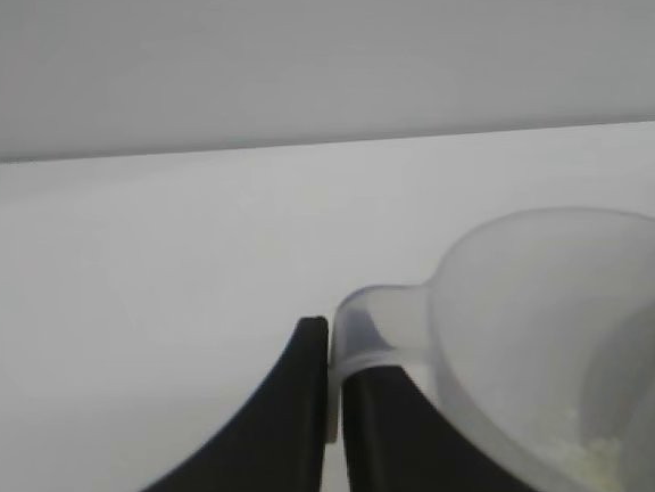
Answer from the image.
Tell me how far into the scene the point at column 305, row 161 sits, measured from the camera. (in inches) 17.3
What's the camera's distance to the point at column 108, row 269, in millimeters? 345
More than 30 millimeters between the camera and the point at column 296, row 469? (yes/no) yes
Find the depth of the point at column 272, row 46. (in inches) 16.3
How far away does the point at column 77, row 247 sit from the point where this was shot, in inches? 14.2
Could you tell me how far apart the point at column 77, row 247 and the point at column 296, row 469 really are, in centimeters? 32.8
